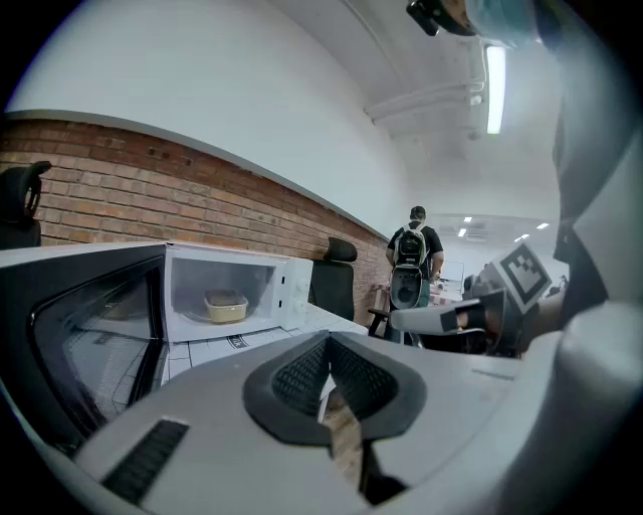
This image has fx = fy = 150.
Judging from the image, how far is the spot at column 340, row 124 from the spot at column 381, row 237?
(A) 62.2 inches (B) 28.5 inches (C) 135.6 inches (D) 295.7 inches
(A)
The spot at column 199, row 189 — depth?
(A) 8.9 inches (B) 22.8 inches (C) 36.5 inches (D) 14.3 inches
(B)
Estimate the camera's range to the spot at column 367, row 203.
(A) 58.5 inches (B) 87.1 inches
(A)
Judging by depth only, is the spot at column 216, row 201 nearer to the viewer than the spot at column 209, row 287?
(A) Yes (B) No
(B)
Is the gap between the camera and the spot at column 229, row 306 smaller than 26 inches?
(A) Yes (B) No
(A)
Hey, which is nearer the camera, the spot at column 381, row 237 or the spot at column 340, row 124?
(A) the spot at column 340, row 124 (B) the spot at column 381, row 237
(A)
